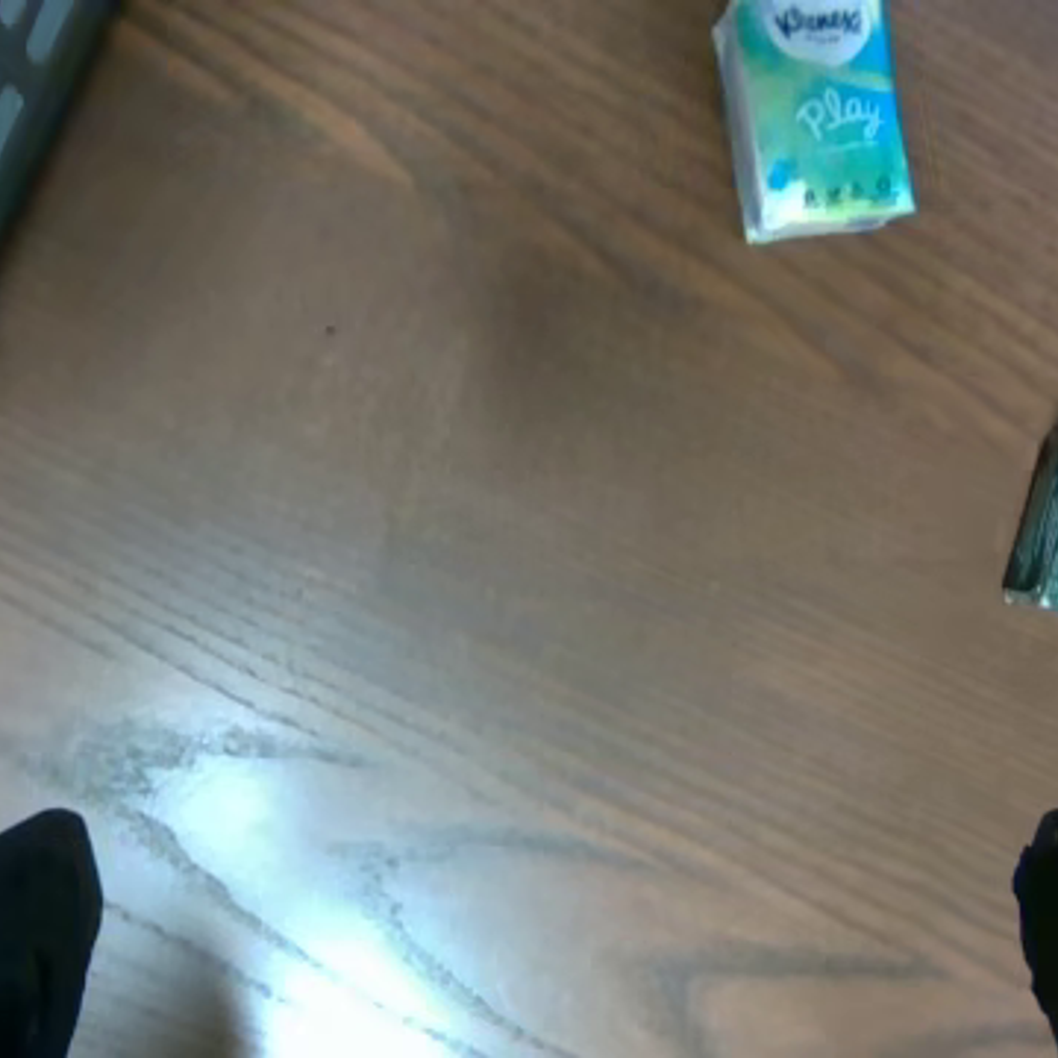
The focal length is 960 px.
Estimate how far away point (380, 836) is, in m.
0.323
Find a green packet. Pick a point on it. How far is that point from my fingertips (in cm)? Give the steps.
Where the fingertips would meet: at (540, 870), depth ≈ 9.5 cm
Green packet: at (821, 163), depth ≈ 29.8 cm
Forward = object depth - fingertip depth = 29.8 - 9.5 = 20.3 cm
Right of the fingertips ≈ 8.6 cm
Down from the fingertips ≈ -15.0 cm
Distance = sqrt(forward^2 + right^2 + down^2) = sqrt(20.3^2 + 8.6^2 + (-15.0)^2) = 26.7 cm
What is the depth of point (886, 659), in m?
0.343
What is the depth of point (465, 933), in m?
0.328
